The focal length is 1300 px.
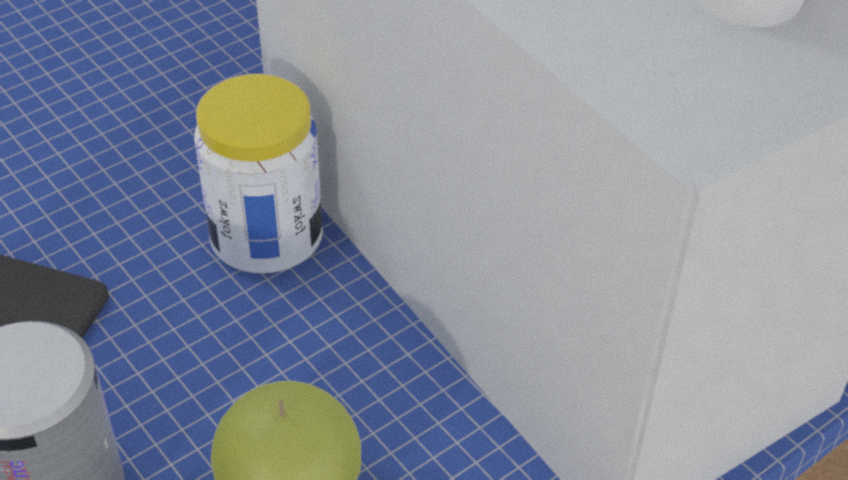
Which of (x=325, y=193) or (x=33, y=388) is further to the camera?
(x=325, y=193)

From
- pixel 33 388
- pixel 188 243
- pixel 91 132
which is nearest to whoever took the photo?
pixel 33 388

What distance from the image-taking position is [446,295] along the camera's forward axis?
0.767 meters

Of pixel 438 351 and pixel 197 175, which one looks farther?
pixel 197 175

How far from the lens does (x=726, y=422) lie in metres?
0.693

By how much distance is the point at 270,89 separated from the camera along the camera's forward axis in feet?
2.612

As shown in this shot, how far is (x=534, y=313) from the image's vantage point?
0.680 metres

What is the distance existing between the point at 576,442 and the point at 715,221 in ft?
0.651

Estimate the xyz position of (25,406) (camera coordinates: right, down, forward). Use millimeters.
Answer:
(-194, 81, 630)

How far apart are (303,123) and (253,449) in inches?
8.28

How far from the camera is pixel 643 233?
56.1cm

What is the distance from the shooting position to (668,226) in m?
0.543

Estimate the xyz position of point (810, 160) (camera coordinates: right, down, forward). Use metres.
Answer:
(0.167, -0.034, 0.559)

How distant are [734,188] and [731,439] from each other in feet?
0.735

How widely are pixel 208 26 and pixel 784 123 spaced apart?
588 mm

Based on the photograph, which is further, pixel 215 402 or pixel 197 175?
pixel 197 175

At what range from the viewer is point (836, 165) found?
1.893 ft

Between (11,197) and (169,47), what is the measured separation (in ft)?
0.620

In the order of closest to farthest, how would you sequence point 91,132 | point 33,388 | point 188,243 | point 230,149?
point 33,388, point 230,149, point 188,243, point 91,132

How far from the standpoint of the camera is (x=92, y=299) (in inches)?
32.05

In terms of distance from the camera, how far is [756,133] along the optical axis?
1.790ft

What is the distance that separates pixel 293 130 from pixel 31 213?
22.2 centimetres

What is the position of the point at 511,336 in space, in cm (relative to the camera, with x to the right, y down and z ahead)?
(4.8, 5.3, 71.5)
